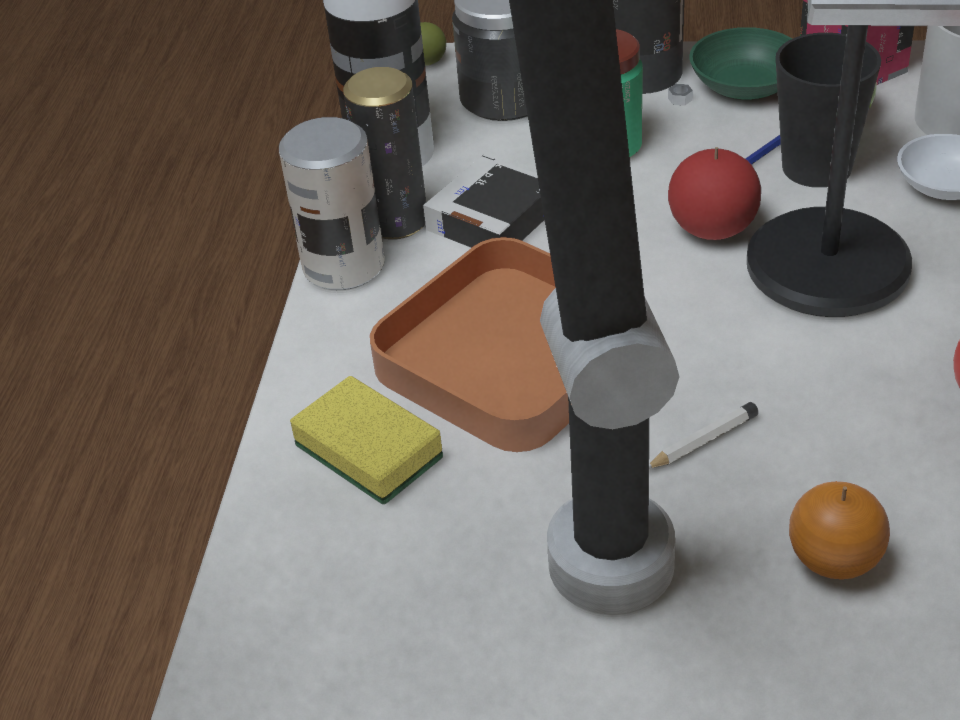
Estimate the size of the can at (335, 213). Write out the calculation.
Actual size ~ 13.3 cm
Opposite edges: (318, 118), (349, 288)
Size in the image = sqrt((349 - 318)**2 + (288 - 118)**2) = 173 px
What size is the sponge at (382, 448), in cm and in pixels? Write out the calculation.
Actual size ~ 9.2 cm
Opposite edges: (314, 402), (421, 474)
Size in the image = sqrt((421 - 314)**2 + (474 - 402)**2) = 129 px
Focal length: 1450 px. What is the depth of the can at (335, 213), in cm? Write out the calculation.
Distance = focal length * actual size / size in the image = 1450 * 13.3 / 173 = 111.5 cm
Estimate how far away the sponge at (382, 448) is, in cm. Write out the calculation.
Distance = focal length * actual size / size in the image = 1450 * 9.2 / 129 = 103.4 cm
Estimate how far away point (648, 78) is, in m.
1.31
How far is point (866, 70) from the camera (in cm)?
116.2
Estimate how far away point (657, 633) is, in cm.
87.4
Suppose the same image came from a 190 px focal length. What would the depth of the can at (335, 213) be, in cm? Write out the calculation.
Distance = focal length * actual size / size in the image = 190 * 13.3 / 173 = 14.6 cm
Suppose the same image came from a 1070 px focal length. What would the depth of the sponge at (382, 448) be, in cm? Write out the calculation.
Distance = focal length * actual size / size in the image = 1070 * 9.2 / 129 = 76.3 cm
